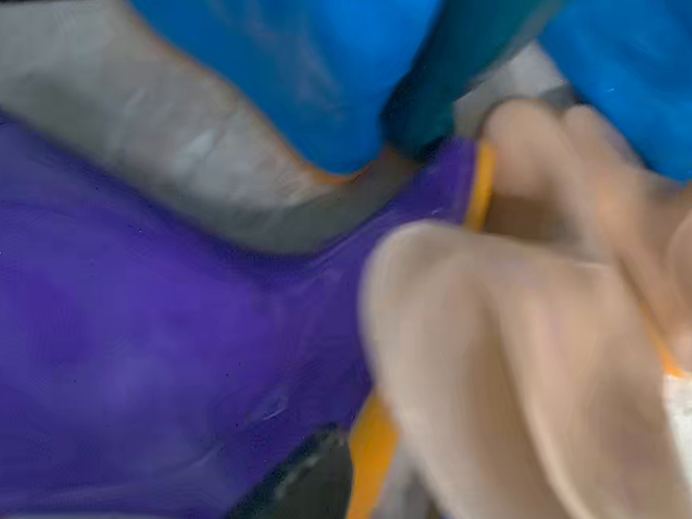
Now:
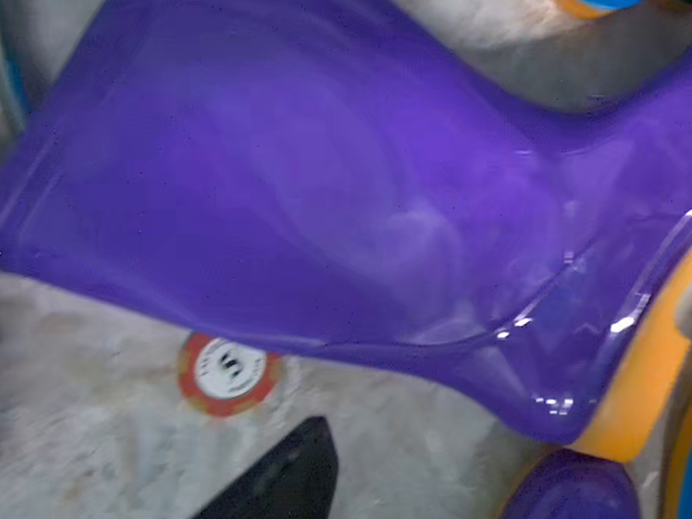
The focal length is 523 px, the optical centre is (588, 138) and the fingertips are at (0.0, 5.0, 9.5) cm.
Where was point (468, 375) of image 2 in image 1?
[191, 502]
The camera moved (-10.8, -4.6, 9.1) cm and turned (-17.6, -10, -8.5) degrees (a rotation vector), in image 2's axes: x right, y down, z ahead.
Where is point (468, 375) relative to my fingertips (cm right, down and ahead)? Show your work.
Match in image 1: (191, 502)
Lens distortion: small
Corrected for the turn = (191, 502) rotated by (17.6, 10, 8.5) degrees = (329, 237)
Shift in x = 329 - 468 = -139 px
Pixels from centre = 329 - 588 = -259 px
Depth = (focal length * move right - pixels from centre * move ahead) / shift = (523 * (-10.8) - (-259) * 9.1) / (-139) = (-5648.4 - (-2356.9)) / (-139) = -3291.5 / (-139) = 23.7 cm
Right of the camera: about -5.4 cm
Down from the camera: about 10.1 cm
From the fingertips = (right, down, depth) - fingertips = (-5.4, 10.1, 23.7) - (0.0, 5.0, 9.5) = (-5.4, 5.1, 14.2) cm
Between the fingers? no
